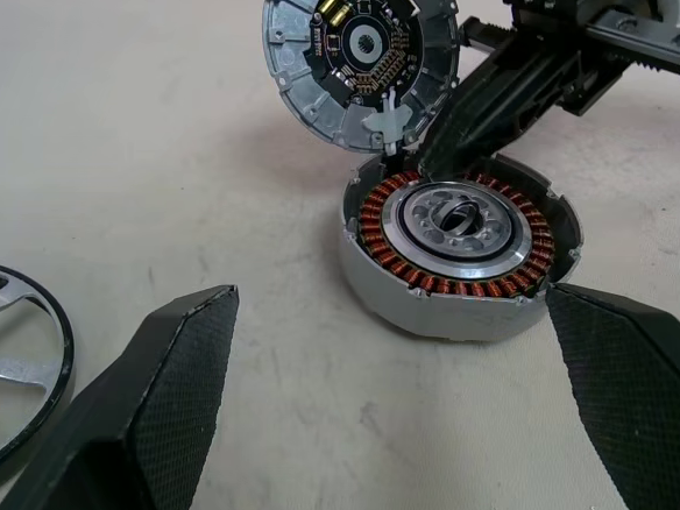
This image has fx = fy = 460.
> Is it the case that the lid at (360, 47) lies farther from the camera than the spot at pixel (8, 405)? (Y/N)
Y.
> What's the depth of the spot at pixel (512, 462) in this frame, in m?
Approx. 0.135 m.
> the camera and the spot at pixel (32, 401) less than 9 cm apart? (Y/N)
N.
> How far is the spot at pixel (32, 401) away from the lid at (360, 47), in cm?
Approx. 16.5 cm.
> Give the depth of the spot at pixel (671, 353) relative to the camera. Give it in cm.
Approx. 6.6 cm.
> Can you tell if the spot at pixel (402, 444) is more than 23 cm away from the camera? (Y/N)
N.
